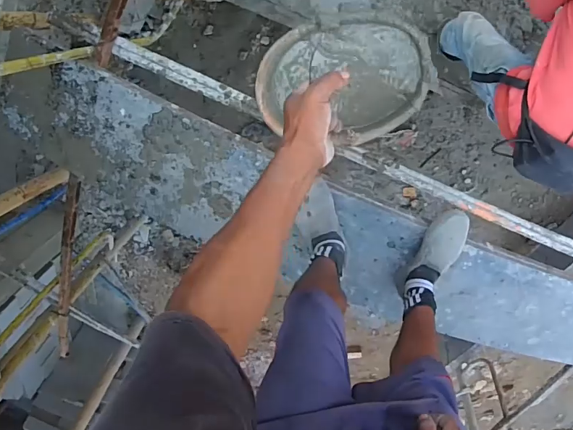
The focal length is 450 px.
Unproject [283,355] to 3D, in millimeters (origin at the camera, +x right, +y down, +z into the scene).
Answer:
(-11, 207, 637)

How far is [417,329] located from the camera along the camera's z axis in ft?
3.07

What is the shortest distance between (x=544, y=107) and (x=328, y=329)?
0.62m

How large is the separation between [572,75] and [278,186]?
2.209 feet

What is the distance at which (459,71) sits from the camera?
5.073 feet

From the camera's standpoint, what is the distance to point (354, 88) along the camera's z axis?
0.77 m

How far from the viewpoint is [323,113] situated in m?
0.50

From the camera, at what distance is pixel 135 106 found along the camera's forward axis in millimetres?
1049

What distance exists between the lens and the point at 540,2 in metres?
0.84

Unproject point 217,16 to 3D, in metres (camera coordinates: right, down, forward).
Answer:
(-0.343, -0.874, 1.864)

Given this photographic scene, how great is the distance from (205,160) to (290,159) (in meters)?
0.63

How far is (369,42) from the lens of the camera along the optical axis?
28.86 inches

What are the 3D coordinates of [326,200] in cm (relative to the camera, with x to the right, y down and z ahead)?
(9.2, -3.5, 103.0)

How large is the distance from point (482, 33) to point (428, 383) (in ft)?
2.99

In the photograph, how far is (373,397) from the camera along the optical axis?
733 mm

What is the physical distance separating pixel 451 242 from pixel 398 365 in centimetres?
33.6

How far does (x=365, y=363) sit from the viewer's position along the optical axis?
251.1 centimetres
